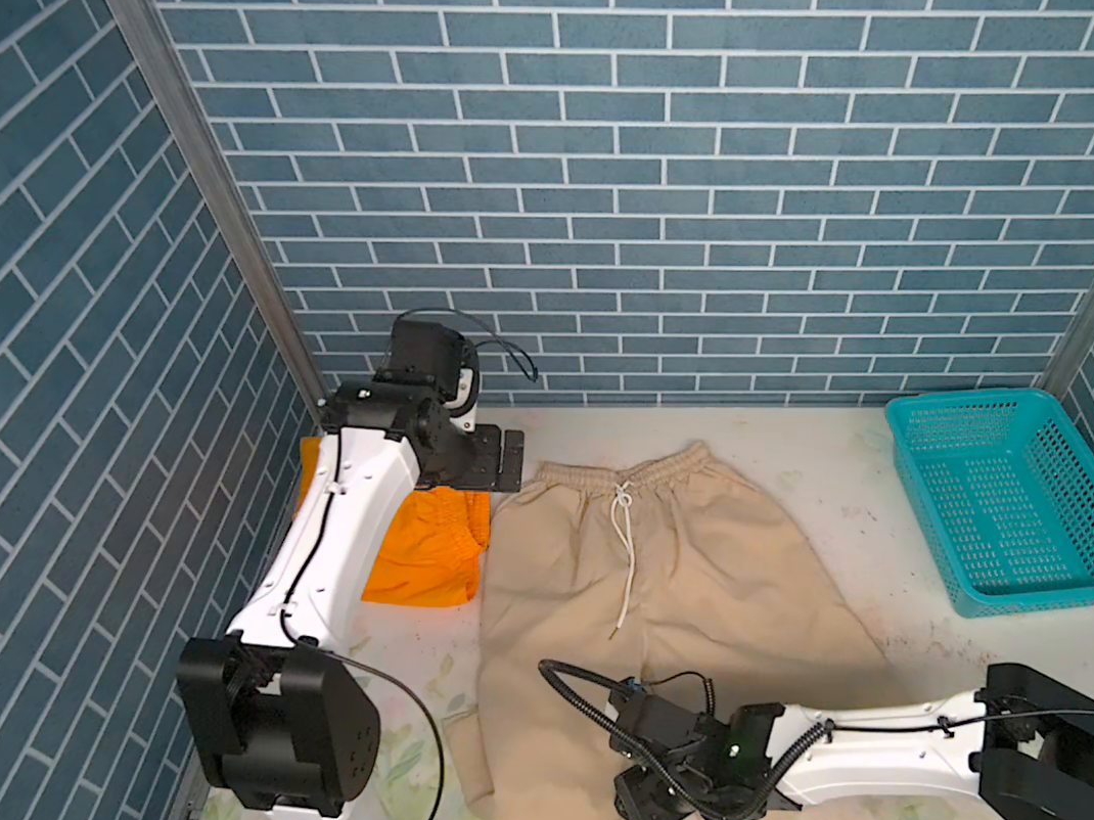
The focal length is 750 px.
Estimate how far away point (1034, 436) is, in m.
1.14
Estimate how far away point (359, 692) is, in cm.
50.2
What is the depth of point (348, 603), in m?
0.51
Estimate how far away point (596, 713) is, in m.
0.64
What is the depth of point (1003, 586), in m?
1.04
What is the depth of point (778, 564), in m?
1.04
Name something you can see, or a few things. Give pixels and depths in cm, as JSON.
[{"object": "teal plastic basket", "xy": [1015, 519], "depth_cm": 110.7}]
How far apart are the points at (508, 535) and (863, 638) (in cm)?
49.7
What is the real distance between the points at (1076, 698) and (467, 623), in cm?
72.2
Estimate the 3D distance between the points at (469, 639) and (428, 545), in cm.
14.6
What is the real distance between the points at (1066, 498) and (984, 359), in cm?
27.0
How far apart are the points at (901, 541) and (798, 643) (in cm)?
24.8
